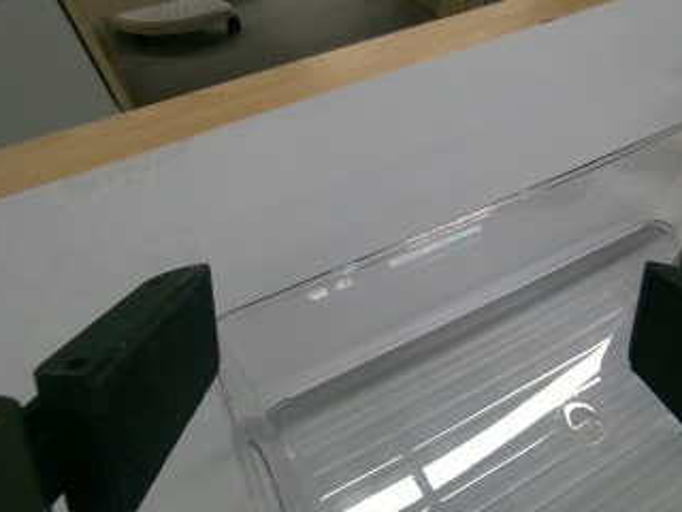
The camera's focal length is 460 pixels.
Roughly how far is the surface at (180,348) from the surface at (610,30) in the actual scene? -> Straight line: 47.9 cm.
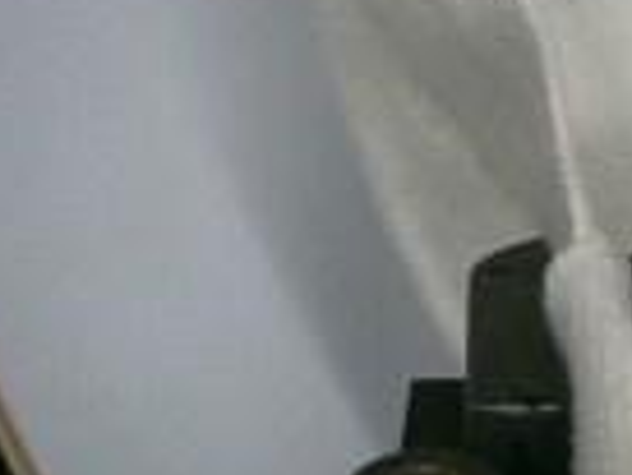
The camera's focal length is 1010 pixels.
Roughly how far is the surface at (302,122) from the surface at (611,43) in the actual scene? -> Straight line: 7.8 cm.
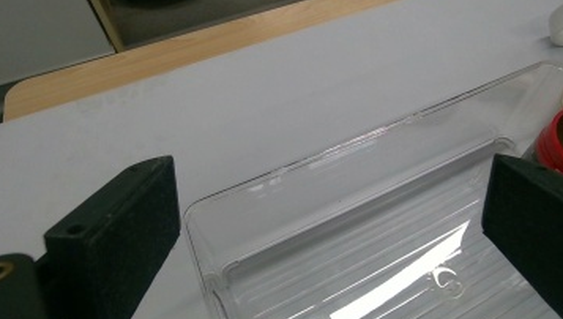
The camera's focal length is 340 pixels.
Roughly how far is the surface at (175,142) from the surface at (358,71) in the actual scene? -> Straight line: 19.1 cm.
